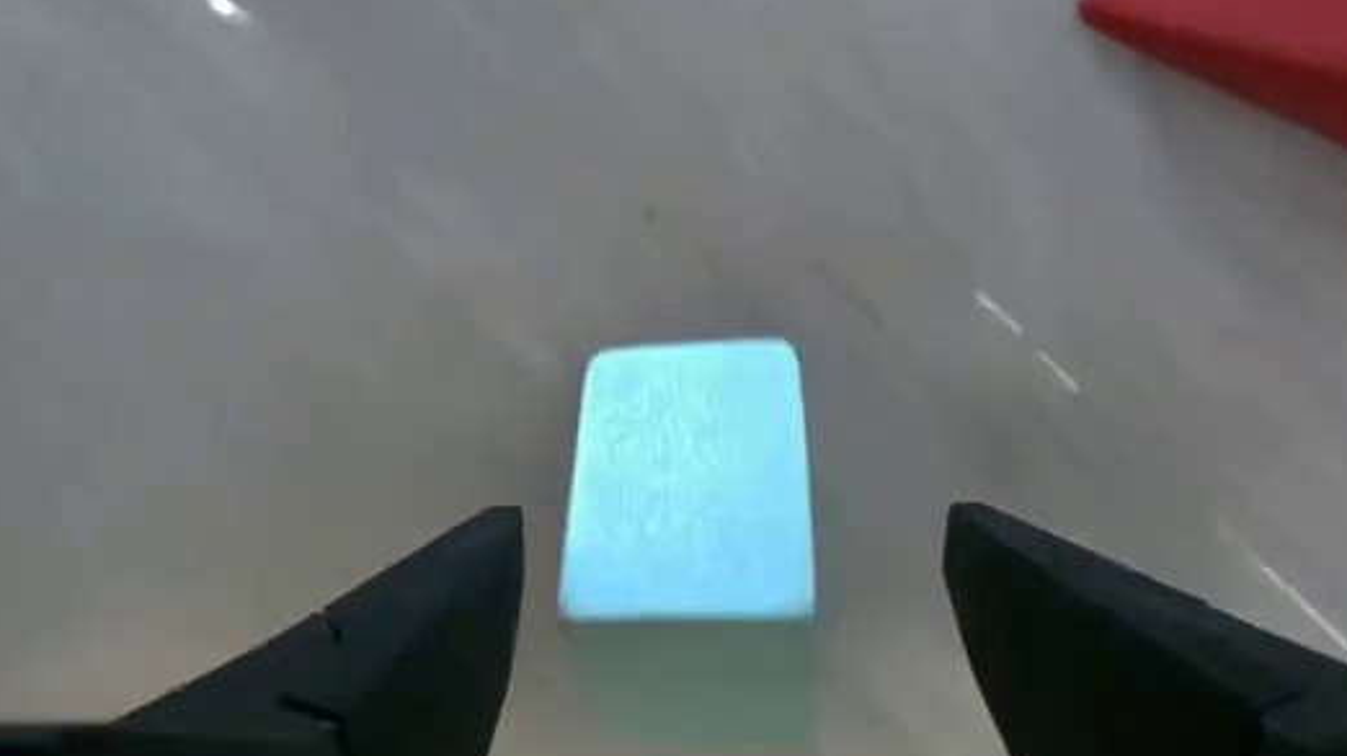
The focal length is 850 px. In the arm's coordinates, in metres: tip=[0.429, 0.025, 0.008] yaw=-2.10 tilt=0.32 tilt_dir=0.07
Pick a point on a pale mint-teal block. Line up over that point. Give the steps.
Pale mint-teal block: at (692, 476)
Going straight down, the gripper lands at: (758, 547)
Offset right in the picture ≈ -0.008 m
Offset up in the picture ≈ 0.008 m
Picture right, in the arm's axes = (cos(yaw), sin(yaw)) = (cos(-2.10), sin(-2.10)) = (-0.505, -0.863)
Picture up, in the arm's axes = (-sin(yaw), cos(yaw)) = (0.863, -0.505)
Move = offset right × picture right + offset up × picture up = -0.008 × (-0.505, -0.863) + 0.008 × (0.863, -0.505) = (0.011, 0.003) m
New position = tip + move = (0.429, 0.025) + (0.011, 0.003) = (0.440, 0.028) m
Distance to move = √(0.011² + 0.003²) = 0.011 m
Lined up before moving (within 0.02 m)? 0.011 < 0.02, so yes
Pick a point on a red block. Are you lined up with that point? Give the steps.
Red block: at (1327, 52)
Going straight down, the gripper lands at: (758, 547)
Offset right in the picture ≈ 0.065 m
Offset up in the picture ≈ 0.060 m
Picture right, in the arm's axes = (cos(yaw), sin(yaw)) = (cos(-2.10), sin(-2.10)) = (-0.505, -0.863)
Picture up, in the arm's axes = (-sin(yaw), cos(yaw)) = (0.863, -0.505)
Move = offset right × picture right + offset up × picture up = 0.065 × (-0.505, -0.863) + 0.060 × (0.863, -0.505) = (0.019, -0.086) m
New position = tip + move = (0.429, 0.025) + (0.019, -0.086) = (0.448, -0.061) m
Distance to move = √(0.019² + (-0.086)²) = 0.088 m
Lined up (within 0.02 m)? 0.088 ≥ 0.02, so no
